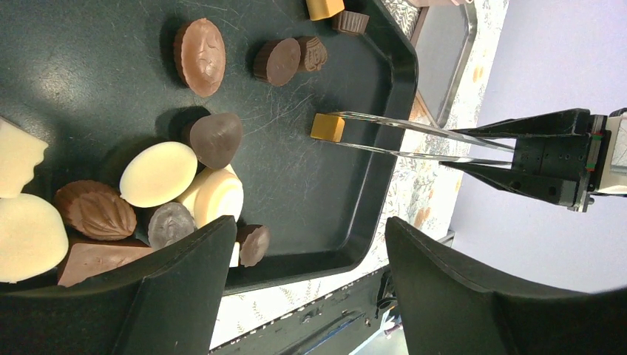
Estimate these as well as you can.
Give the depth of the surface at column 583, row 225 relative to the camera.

25.4 inches

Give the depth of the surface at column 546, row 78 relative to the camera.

26.7 inches

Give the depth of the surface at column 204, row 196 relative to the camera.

6.9 inches

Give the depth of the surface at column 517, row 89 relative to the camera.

28.0 inches

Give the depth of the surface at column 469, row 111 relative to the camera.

25.1 inches

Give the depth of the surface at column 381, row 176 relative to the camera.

14.0 inches

